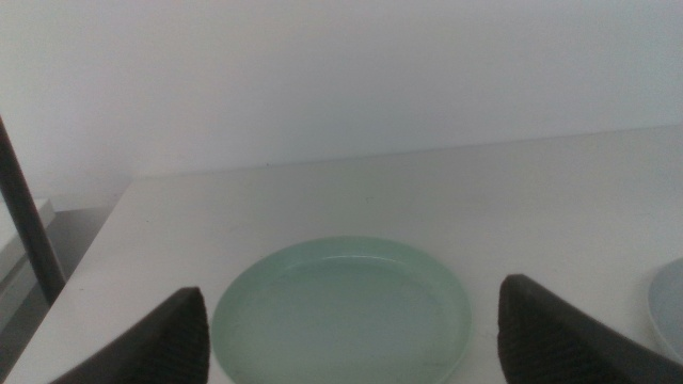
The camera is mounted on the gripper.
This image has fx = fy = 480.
What up/down adjustment of the end effector, in its own frame, centers it on the pale mint green bowl at pixel (345,313), in millimeters? Use signs: + is down. 154
Looking down the gripper's axis, how far ahead of the tips is the pale mint green bowl at pixel (345,313), in millimeters? 213
What side-to-side motion aligns the claw with the thin dark pole at pixel (13,181), in millimeters? Count right as positive. -269
Along the gripper's pointing direction, how far is the fingertip plane from the thin dark pole at pixel (13,181), in millimeters? 271
